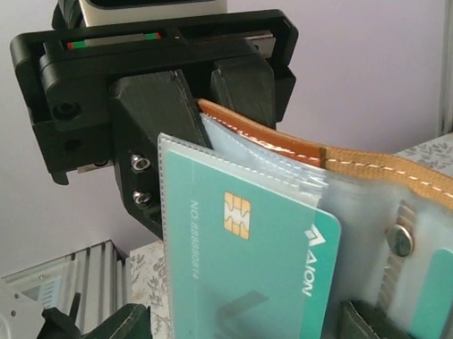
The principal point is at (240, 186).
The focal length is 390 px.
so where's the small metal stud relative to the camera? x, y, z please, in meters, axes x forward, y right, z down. (0.074, 0.031, 0.010)
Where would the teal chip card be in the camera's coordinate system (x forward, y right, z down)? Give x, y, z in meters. (0.091, 0.003, 0.012)
